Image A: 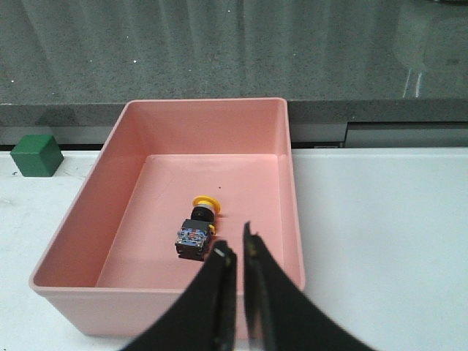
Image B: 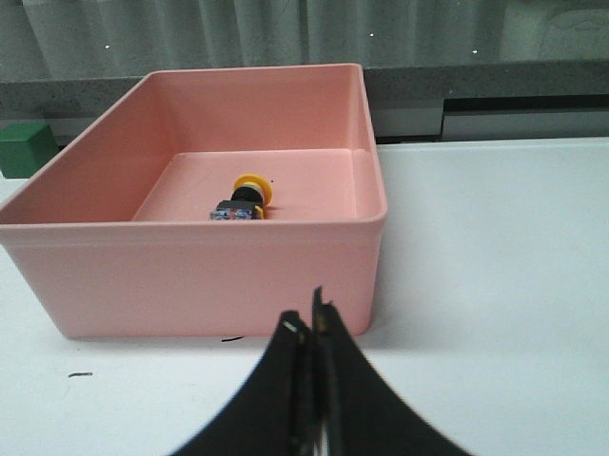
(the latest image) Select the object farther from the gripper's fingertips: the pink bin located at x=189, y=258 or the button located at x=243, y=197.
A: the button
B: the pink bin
A
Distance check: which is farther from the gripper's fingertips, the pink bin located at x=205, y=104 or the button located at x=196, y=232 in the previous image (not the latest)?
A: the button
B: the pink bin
B
